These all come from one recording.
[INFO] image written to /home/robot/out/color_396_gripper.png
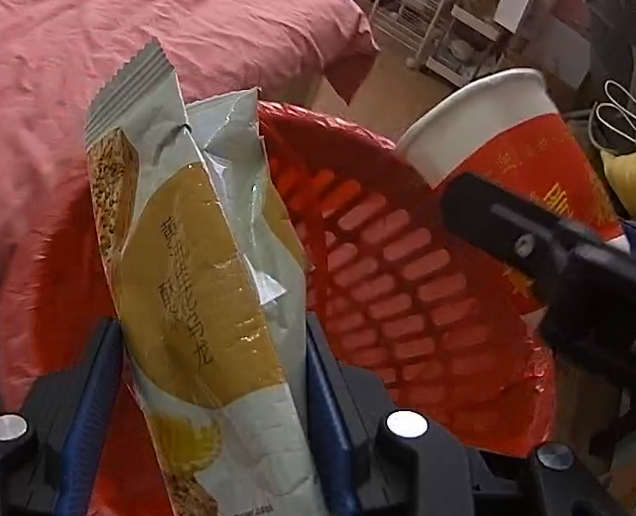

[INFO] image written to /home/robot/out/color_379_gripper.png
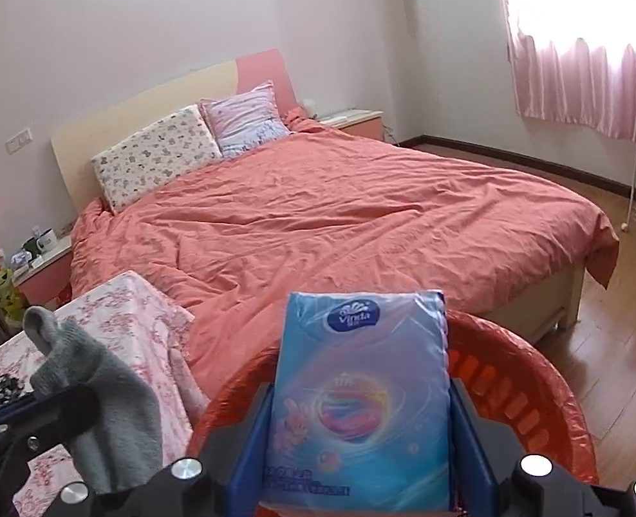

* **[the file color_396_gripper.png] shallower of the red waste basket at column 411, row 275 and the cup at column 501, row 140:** cup
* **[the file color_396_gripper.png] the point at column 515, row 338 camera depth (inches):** 11.1
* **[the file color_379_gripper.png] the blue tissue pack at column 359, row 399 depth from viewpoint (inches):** 4.1
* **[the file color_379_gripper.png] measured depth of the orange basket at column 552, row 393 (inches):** 8.7
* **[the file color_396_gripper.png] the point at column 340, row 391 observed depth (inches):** 3.6
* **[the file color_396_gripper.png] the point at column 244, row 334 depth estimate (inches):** 3.7
